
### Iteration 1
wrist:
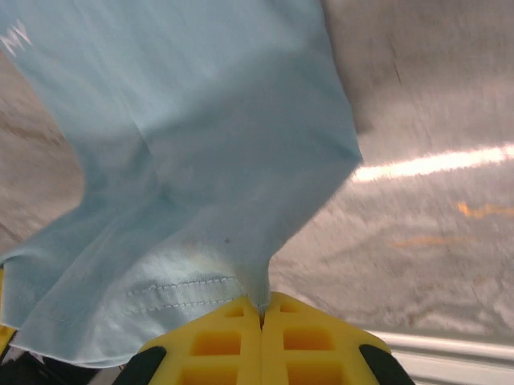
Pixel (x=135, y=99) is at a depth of 19.3 cm.
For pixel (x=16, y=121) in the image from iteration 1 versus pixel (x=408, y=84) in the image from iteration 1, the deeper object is pixel (x=16, y=121) in the image from iteration 1.

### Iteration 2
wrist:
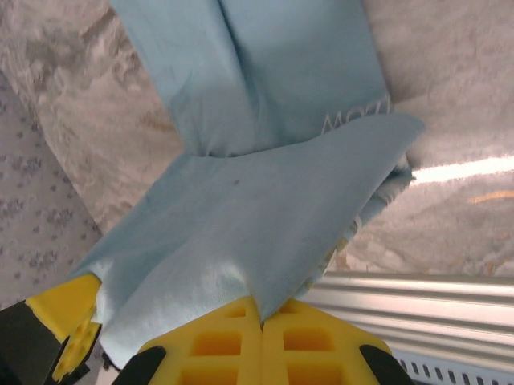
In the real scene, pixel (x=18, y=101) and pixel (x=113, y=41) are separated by 39.0 cm, point to point.
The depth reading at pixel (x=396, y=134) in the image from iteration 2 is 16.7 cm.
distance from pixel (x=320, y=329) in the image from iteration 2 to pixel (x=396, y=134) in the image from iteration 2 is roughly 12.9 cm
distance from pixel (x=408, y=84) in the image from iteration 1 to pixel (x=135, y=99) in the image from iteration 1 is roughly 15.3 cm
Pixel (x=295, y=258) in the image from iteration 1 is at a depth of 20.7 cm.
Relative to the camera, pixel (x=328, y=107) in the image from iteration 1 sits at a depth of 14.5 cm.
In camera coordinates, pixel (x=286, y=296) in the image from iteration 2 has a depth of 8.2 cm.
